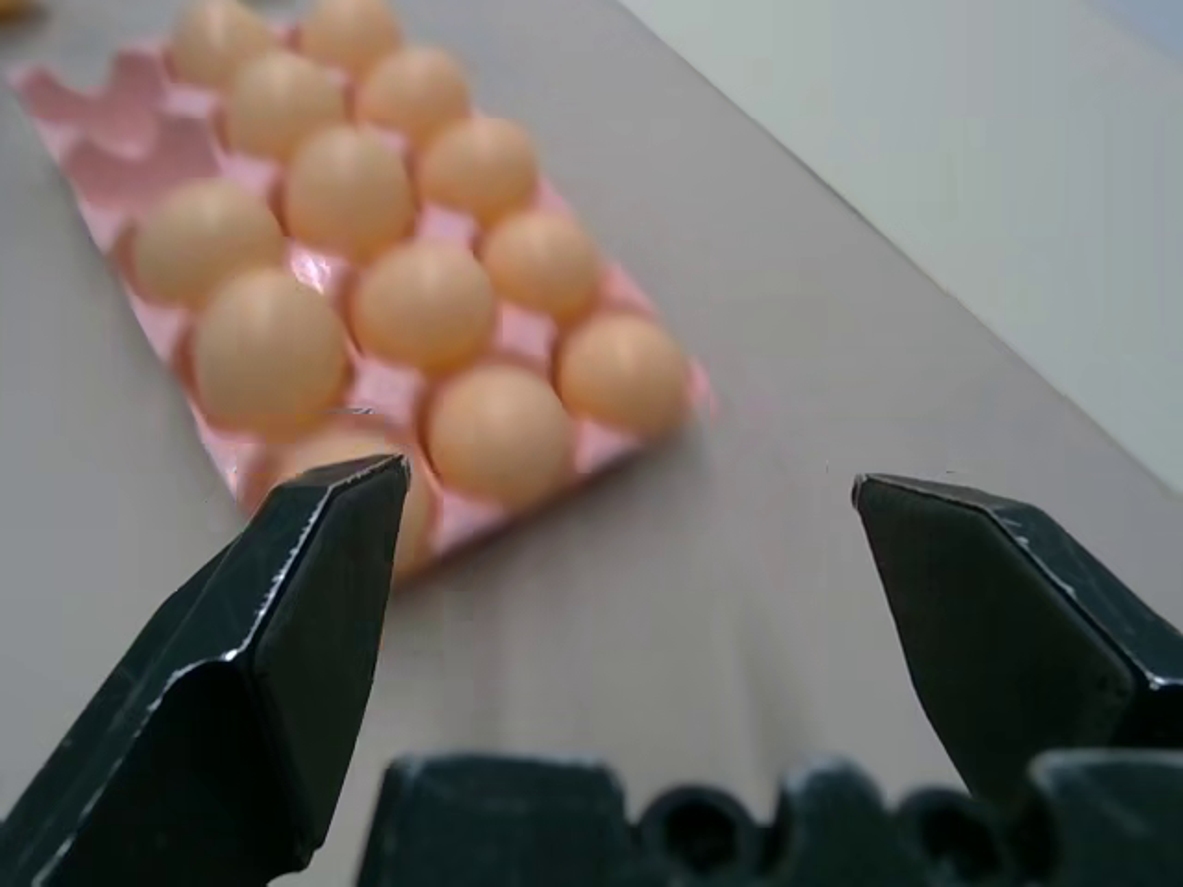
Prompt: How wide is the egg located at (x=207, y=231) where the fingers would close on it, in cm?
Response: about 4.1 cm

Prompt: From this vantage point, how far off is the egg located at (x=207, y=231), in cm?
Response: about 19.9 cm

